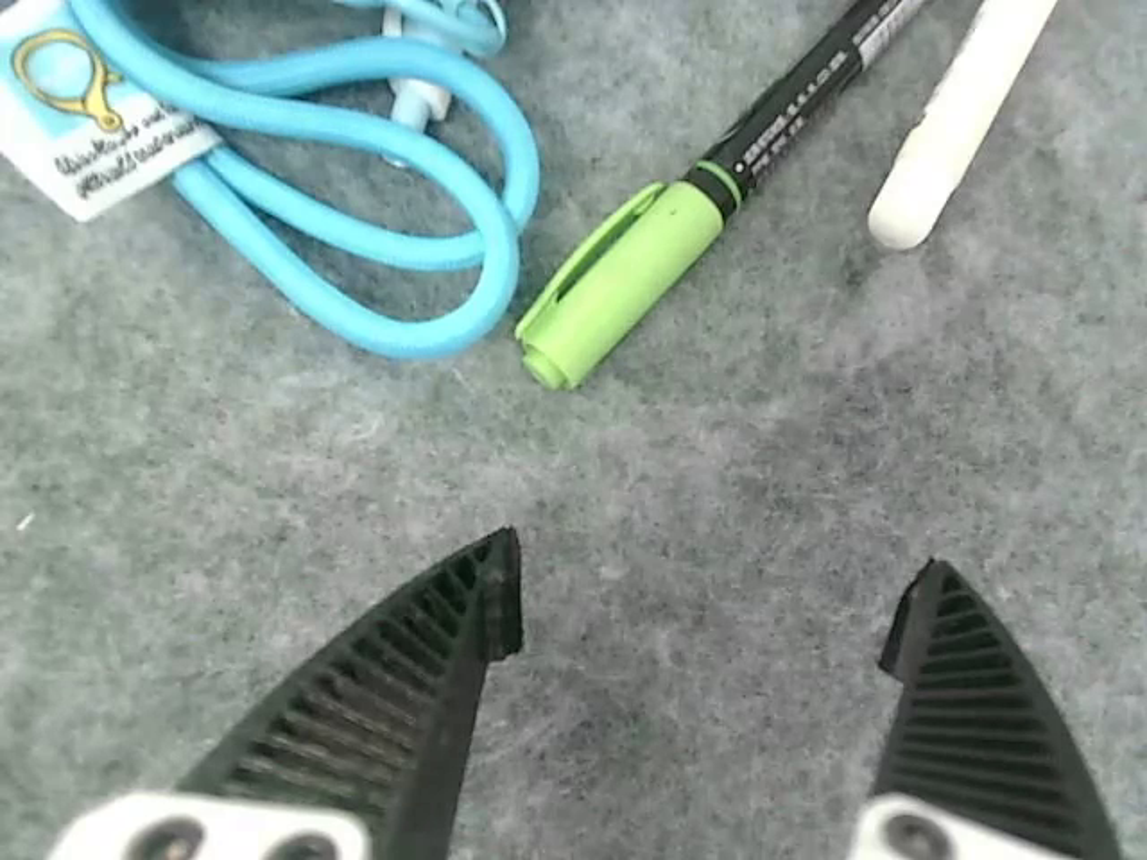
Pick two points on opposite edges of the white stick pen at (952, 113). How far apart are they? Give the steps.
Physical size ~ 1.2 cm
Edges: (927, 100), (986, 131)
Size in pixels = sqrt((986 - 927)**2 + (131 - 100)**2) = 67 px
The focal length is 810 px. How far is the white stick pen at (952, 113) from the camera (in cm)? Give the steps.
Distance = focal length * physical size / size in pixels = 810 * 1.2 / 67 = 14.5 cm
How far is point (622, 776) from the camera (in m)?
0.135
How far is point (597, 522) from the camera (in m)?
0.137
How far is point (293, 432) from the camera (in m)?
0.129
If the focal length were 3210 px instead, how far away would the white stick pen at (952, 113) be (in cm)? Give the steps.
Distance = focal length * physical size / size in pixels = 3210 * 1.2 / 67 = 57.5 cm
